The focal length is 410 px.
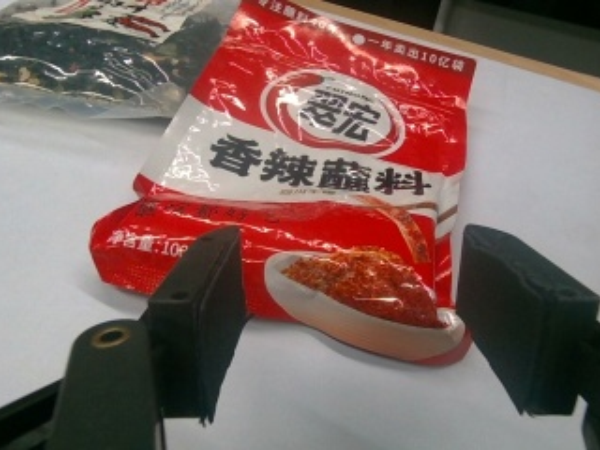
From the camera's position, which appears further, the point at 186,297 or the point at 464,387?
the point at 464,387

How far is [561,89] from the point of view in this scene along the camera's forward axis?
1.092ft

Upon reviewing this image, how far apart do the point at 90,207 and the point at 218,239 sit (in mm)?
131

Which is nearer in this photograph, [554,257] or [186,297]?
[186,297]

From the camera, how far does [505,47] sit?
60.26 inches

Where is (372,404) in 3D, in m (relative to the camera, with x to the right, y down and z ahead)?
(0.025, 0.062, 0.140)

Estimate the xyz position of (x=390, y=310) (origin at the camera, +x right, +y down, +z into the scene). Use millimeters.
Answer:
(31, 29, 137)

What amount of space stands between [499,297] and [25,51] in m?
0.287

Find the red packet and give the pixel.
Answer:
(323,179)

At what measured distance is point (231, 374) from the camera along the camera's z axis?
14.3cm

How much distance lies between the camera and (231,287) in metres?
0.088

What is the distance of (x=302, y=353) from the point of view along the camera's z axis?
0.151m

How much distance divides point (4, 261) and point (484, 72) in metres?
0.361

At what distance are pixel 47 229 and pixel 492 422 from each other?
19.5 centimetres

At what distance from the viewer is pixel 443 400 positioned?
0.142m

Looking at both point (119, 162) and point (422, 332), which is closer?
point (422, 332)

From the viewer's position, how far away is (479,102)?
30.5cm

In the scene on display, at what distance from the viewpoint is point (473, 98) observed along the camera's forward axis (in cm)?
30.7
